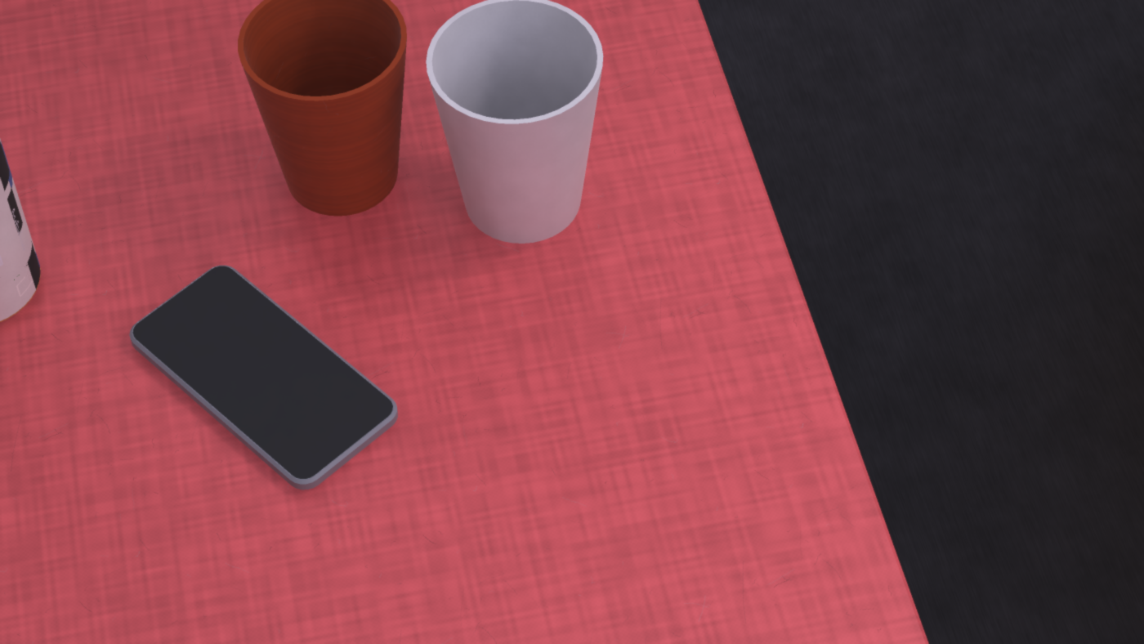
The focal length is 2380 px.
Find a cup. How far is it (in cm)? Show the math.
Location: (517, 81)
Edges: (441, 121), (593, 121)
Size in the image = 593 − 441 = 152 px
Actual size ≈ 7.8 cm
Distance from the camera = focal length × actual size / size in the image = 2380 × 7.8 / 152 = 122.1 cm
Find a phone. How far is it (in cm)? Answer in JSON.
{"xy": [264, 376], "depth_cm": 122.1}
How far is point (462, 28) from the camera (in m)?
1.241
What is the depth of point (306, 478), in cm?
118.2
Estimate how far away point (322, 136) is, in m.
1.233
